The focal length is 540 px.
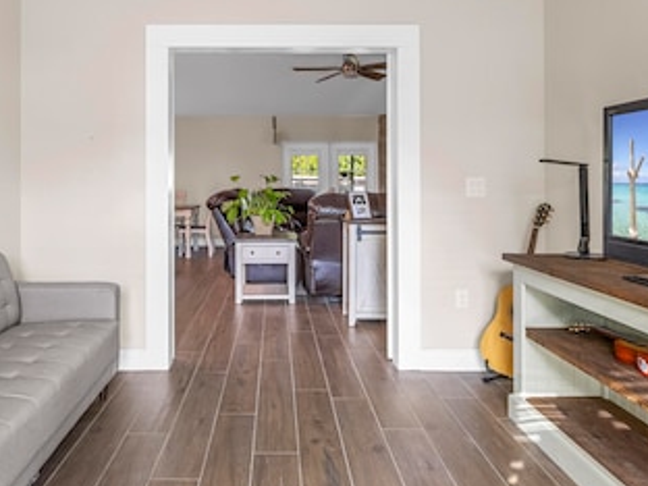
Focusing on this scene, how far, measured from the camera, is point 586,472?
223cm

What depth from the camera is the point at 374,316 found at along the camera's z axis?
14.9ft

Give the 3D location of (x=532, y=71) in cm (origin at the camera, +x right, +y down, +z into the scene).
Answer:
(126, -107, 335)

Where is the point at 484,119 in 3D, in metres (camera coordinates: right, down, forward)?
(0.97, -0.78, 3.36)

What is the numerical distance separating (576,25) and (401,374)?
2.24 metres

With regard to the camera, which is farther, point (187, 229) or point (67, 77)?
point (187, 229)

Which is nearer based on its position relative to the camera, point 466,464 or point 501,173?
point 466,464

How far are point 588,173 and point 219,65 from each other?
5.34m

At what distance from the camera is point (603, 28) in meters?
2.84

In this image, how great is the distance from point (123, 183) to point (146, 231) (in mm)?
331

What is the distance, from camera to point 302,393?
3.06 meters

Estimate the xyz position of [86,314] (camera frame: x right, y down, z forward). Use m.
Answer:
(-1.27, 0.37, 2.80)

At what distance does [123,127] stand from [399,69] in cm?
174

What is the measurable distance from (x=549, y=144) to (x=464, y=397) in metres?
1.58

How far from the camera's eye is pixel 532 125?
3387 millimetres

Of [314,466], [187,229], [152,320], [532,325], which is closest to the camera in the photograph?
[314,466]

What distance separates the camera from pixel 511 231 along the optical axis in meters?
3.45

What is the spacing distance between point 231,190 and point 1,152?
20.6 feet

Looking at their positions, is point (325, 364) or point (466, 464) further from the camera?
point (325, 364)

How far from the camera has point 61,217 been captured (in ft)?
10.6

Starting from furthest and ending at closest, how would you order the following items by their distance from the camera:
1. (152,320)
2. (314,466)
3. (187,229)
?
(187,229), (152,320), (314,466)

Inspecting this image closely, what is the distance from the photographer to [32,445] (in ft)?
5.87

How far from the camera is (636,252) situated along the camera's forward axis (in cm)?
227
